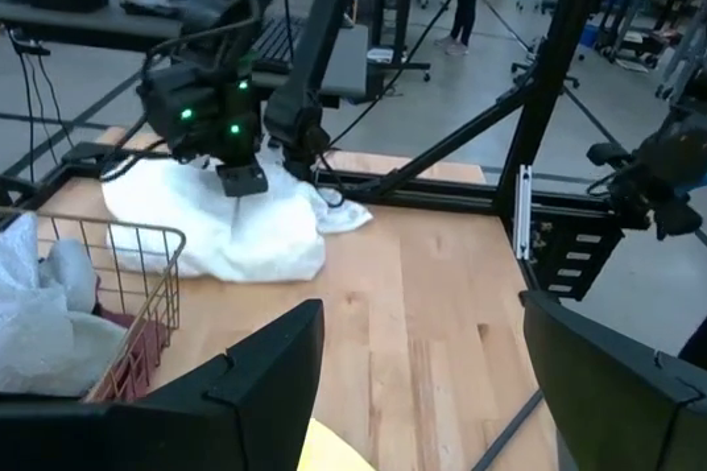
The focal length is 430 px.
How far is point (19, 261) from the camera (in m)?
0.350
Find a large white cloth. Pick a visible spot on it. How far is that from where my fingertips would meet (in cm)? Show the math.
Where the fingertips would meet: pixel (421, 312), depth ≈ 11.0 cm
Large white cloth: pixel (220, 222), depth ≈ 54.6 cm
Forward = object depth − fingertip depth = 54.6 − 11.0 = 43.6 cm
Right of the fingertips ≈ -21.6 cm
Down from the fingertips ≈ -3.9 cm
Distance = √(forward² + right² + down²) = √(43.6² + (-21.6)² + (-3.9)²) = 48.8 cm
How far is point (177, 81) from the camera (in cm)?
45.7
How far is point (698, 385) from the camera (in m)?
0.062
